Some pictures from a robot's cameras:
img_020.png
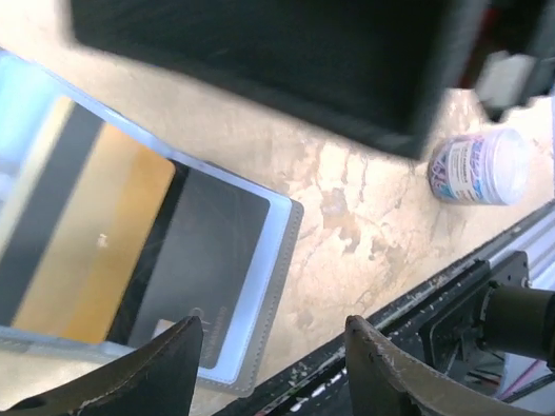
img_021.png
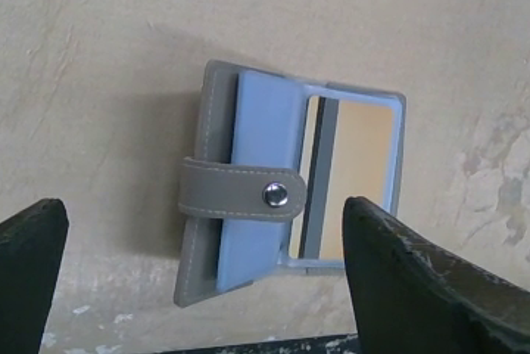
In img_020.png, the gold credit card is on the left.
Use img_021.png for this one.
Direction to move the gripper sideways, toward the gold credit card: right.
